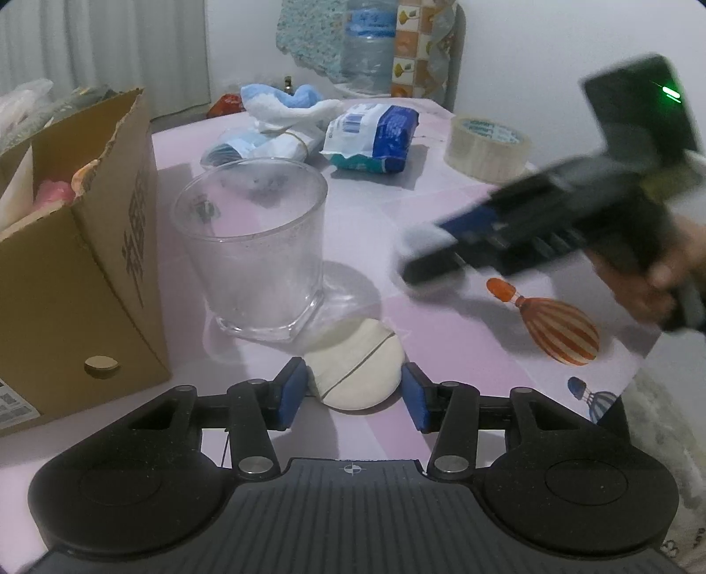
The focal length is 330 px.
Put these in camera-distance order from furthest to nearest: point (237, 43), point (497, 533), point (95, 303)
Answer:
point (237, 43)
point (95, 303)
point (497, 533)

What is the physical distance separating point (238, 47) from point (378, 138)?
2514mm

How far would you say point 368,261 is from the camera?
0.229m

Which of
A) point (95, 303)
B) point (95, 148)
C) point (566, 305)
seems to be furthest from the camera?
point (95, 148)

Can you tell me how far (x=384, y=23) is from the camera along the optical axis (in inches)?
33.34

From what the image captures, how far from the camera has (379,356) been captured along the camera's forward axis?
6.04 inches

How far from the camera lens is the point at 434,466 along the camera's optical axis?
0.201ft

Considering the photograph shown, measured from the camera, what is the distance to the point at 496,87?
804 millimetres

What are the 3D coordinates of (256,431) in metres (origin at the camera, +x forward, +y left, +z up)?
(0.074, 0.024, -0.035)

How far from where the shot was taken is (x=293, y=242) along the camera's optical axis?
12.9 centimetres

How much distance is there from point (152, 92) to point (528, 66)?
2627 millimetres

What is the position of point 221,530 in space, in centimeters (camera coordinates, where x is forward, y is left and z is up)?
(4.1, 2.2, -3.9)

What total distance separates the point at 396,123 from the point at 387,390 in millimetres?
253

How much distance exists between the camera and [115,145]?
12.6 centimetres

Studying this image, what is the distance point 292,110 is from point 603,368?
0.345 metres

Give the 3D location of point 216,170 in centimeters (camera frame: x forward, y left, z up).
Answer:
(15.2, 7.1, 6.2)

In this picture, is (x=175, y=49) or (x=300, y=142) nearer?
(x=300, y=142)

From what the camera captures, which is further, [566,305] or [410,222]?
[410,222]

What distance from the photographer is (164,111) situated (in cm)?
209.8

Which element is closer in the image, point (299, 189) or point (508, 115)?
point (299, 189)

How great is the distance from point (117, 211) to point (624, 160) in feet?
0.801

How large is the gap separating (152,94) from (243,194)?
2805 millimetres

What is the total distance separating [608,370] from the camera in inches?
6.66
